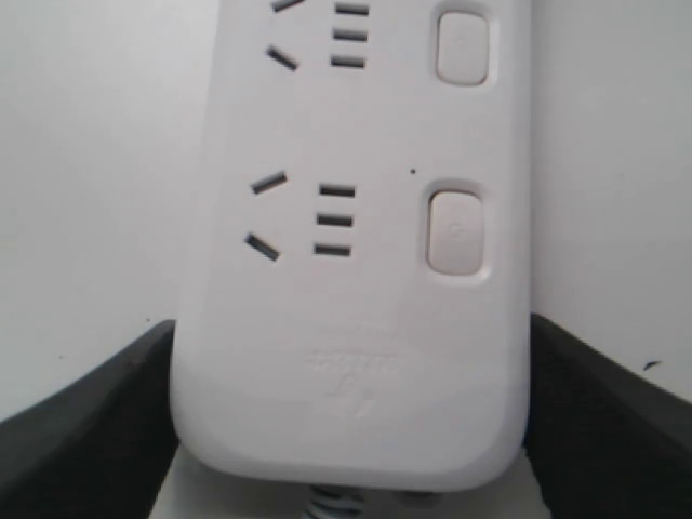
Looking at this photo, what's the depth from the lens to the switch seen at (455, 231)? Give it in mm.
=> 109
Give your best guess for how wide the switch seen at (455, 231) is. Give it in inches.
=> 0.4
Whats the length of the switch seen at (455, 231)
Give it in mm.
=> 17
